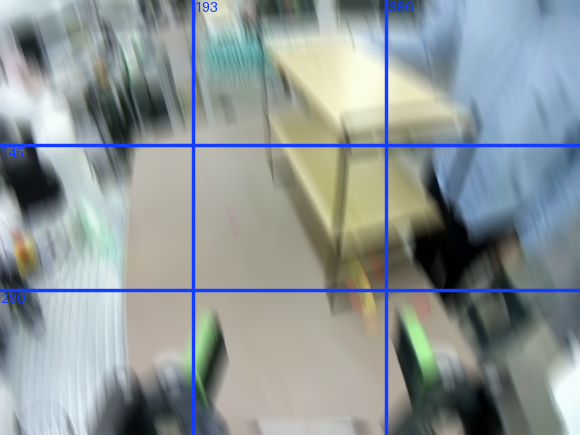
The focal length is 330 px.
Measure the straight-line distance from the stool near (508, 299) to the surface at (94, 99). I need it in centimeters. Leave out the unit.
280.2
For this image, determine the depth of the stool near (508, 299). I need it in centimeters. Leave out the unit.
107.8
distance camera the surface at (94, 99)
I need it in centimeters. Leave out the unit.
201.4
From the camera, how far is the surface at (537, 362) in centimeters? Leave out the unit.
114.7
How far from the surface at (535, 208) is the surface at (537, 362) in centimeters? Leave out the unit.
111.4
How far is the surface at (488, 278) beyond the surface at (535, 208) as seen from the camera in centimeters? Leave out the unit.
63.7
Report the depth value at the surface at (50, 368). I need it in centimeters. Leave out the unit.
61.0
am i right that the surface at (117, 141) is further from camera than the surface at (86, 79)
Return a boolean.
True
